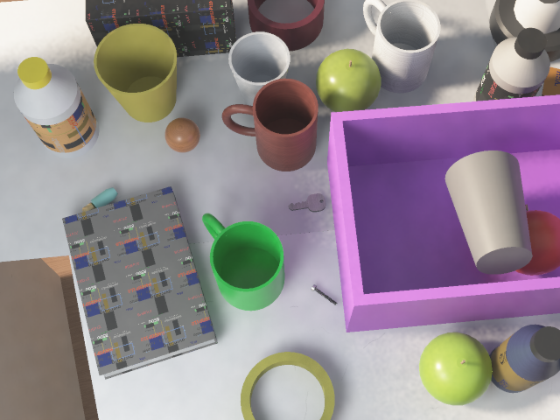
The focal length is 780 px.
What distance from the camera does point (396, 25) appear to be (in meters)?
0.916

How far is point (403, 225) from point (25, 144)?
444mm

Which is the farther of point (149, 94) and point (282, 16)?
point (282, 16)

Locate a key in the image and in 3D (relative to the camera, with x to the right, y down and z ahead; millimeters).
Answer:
[311, 204], at (35, -6, 880)

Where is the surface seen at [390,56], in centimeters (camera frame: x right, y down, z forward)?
(12.3, -17.0, 86.7)

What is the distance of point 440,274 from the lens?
85.0cm

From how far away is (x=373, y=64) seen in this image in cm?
88.0

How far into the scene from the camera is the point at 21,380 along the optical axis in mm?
1276

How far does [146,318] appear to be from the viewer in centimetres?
81.5

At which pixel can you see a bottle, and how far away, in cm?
[515,67], 81.3 cm

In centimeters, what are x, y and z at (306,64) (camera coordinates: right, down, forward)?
(3.2, -17.6, 94.8)

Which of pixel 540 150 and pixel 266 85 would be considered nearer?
pixel 266 85

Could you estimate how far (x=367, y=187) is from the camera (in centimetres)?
88.7

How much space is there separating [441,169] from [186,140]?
291 mm

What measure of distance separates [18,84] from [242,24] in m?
0.287

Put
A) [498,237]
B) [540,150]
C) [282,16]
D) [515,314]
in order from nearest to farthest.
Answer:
[498,237], [515,314], [540,150], [282,16]

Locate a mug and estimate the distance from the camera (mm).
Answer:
[403, 33], 932 mm

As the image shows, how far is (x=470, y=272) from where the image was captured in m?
0.850

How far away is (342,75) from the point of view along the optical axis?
0.865m

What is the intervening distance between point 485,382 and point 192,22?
0.501m

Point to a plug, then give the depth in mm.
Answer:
[101, 199], 876 mm
